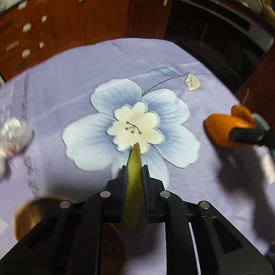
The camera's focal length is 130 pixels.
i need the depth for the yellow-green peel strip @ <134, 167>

about 12.3 centimetres

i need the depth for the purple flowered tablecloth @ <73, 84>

about 17.2 centimetres

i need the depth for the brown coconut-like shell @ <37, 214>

about 9.3 centimetres

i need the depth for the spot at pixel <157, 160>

about 14.0 centimetres

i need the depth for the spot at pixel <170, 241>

about 4.3 centimetres

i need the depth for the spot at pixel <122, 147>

about 14.1 centimetres

